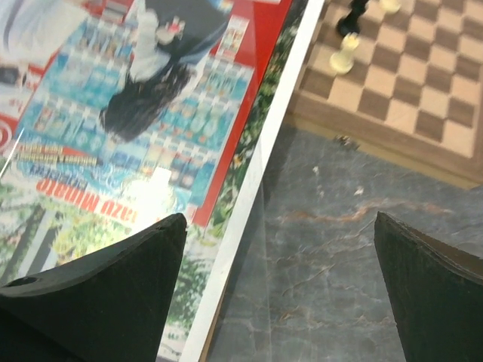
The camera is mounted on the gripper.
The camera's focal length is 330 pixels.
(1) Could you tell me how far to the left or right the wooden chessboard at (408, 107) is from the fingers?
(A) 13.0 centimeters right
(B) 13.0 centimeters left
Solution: A
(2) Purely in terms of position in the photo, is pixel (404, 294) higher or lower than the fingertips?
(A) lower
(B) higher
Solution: A
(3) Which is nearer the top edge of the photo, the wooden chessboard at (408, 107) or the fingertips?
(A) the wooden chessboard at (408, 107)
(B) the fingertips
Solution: A
